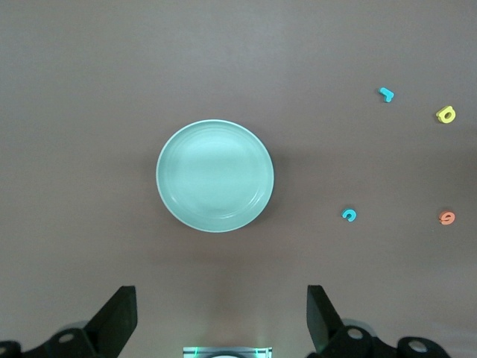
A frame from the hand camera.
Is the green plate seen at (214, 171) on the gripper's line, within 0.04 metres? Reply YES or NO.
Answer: NO
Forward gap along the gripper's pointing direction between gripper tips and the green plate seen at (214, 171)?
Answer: 34.5 centimetres
